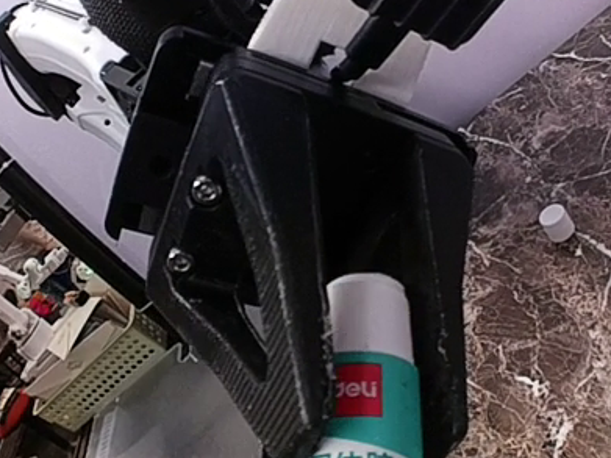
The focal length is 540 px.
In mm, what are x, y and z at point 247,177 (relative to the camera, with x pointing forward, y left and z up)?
(105, 11, 10)

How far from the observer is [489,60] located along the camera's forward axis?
635mm

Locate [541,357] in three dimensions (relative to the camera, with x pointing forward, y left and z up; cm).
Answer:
(34.2, -16.3, -9.1)

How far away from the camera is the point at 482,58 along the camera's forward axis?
2.082 feet

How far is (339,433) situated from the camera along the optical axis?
3.26 inches

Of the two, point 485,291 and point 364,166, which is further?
point 485,291

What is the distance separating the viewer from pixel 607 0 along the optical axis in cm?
62.6

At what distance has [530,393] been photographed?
329 mm

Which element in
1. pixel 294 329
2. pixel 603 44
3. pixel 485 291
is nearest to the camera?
pixel 294 329

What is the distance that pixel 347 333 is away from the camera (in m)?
0.10

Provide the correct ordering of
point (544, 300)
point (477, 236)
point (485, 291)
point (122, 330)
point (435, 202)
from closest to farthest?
point (435, 202), point (544, 300), point (485, 291), point (477, 236), point (122, 330)

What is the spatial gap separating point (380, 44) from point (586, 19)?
0.66 metres

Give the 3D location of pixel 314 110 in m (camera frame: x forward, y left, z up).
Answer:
(0.126, -0.002, 0.028)

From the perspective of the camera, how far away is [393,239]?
12.5cm

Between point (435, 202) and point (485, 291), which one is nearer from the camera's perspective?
point (435, 202)

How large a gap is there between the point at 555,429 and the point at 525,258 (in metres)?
0.16

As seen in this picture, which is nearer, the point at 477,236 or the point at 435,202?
the point at 435,202

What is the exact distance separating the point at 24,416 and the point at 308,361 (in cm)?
297.4

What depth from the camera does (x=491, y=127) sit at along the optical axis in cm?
59.8

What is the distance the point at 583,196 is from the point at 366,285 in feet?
1.27

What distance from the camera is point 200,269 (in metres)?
0.13

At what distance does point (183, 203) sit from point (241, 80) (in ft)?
0.11

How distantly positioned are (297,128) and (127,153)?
0.06m
